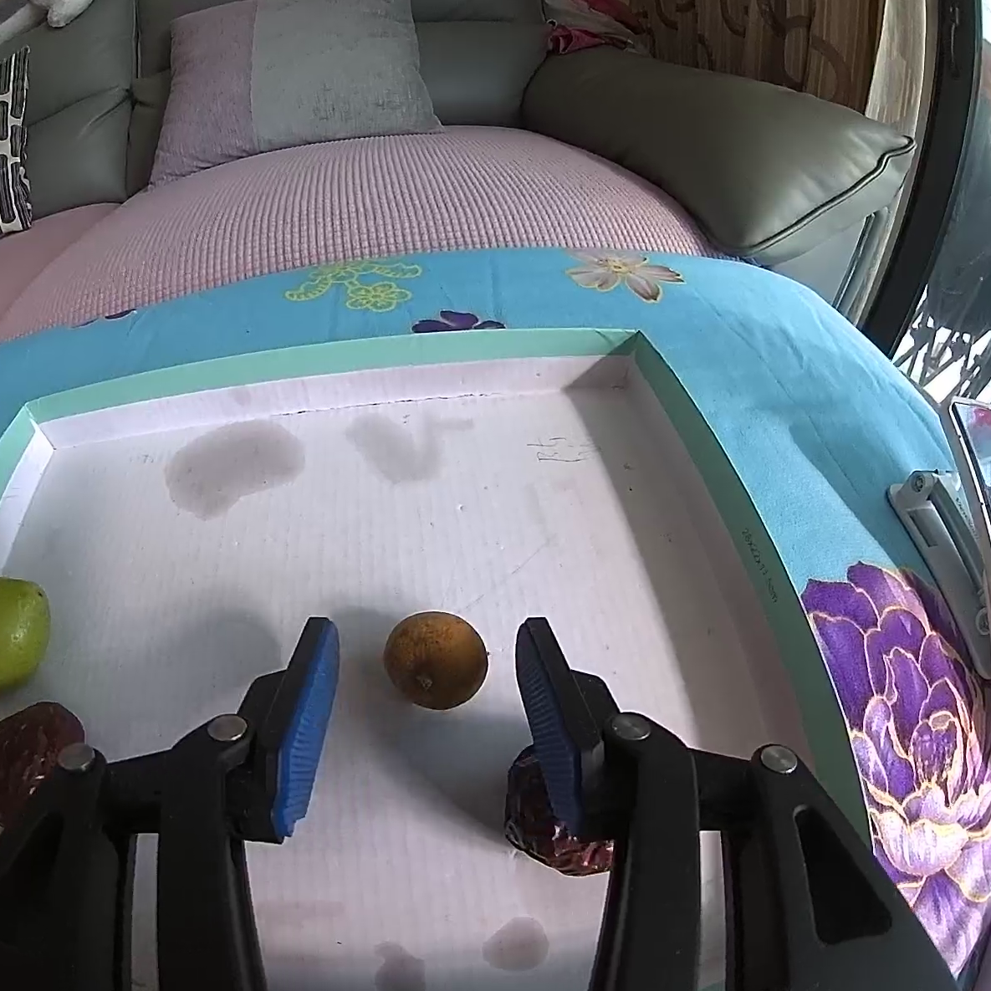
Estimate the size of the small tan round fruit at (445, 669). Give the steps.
True span ≈ 2.6 cm
Edges: (401, 620), (470, 698)
Apparent span = √((470 − 401)² + (698 − 620)²) = 104 px
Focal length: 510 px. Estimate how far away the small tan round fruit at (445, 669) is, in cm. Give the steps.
Distance = focal length × true span ÷ apparent span = 510 × 2.6 ÷ 104 = 12.8 cm
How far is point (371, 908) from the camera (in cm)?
9.8
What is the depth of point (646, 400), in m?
0.197
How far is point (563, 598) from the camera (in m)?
0.153
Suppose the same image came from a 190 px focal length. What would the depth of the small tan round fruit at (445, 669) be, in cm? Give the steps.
Distance = focal length × true span ÷ apparent span = 190 × 2.6 ÷ 104 = 4.8 cm
